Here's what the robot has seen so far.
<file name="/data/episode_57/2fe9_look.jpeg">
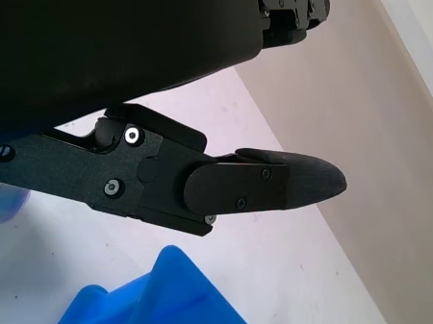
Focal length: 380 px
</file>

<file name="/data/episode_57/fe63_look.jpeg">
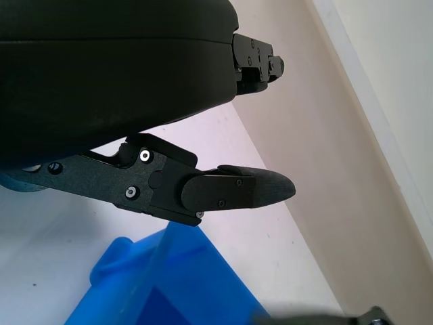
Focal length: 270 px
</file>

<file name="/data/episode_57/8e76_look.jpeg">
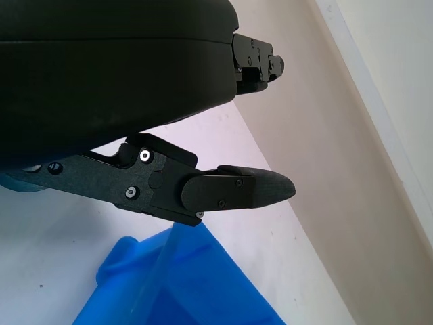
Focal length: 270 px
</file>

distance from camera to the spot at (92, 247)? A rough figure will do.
19 cm
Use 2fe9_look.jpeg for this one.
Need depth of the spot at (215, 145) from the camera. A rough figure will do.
43 cm
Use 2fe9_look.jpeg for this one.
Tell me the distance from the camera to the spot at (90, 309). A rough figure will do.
21 cm
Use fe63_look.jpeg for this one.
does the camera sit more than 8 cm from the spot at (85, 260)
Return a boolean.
true
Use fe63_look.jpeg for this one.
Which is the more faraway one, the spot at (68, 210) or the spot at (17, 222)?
the spot at (68, 210)
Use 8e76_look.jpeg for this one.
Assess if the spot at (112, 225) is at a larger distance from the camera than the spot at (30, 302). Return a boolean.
true
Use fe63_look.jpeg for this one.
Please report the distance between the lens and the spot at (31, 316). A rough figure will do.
15 cm
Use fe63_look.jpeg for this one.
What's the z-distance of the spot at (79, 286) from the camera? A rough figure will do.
18 cm
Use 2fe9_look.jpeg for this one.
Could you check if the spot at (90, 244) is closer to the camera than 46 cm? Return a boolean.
true
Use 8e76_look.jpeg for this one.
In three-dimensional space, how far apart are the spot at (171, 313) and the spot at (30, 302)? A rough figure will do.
11 cm
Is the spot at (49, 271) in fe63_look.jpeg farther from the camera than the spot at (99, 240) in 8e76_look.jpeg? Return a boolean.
false
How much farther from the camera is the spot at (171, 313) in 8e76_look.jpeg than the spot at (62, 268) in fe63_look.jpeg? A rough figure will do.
5 cm
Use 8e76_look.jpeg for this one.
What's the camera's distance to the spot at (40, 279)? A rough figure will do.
16 cm
